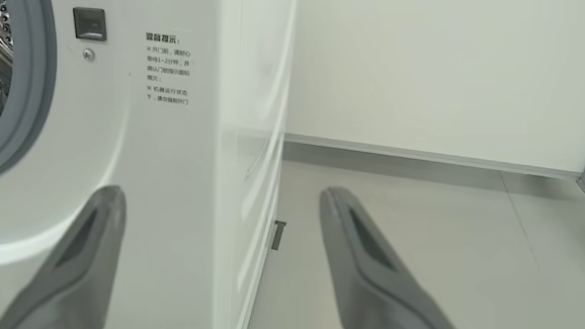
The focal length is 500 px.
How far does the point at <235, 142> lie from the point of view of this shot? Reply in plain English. In camera coordinates, the point at <235, 142> has a depth of 39.1 centimeters.
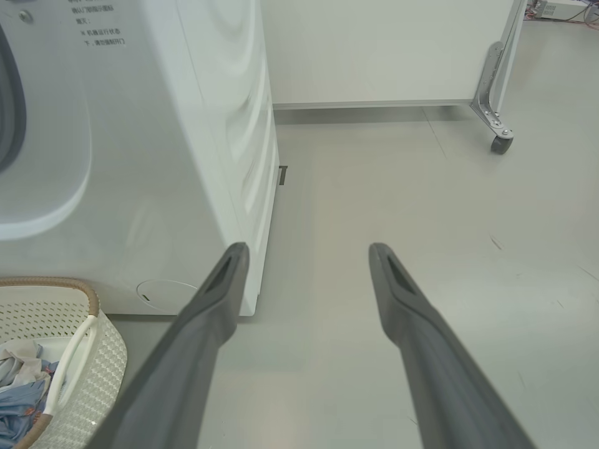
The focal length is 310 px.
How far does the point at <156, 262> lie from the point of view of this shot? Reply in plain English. In camera coordinates, the point at <156, 262> has a depth of 39.8 centimeters.
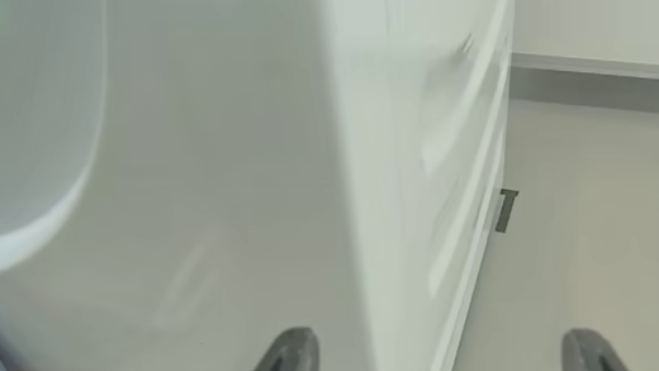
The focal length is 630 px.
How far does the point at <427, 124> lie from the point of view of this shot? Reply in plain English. In camera coordinates, the point at <427, 124> has a depth of 35.1 centimeters.
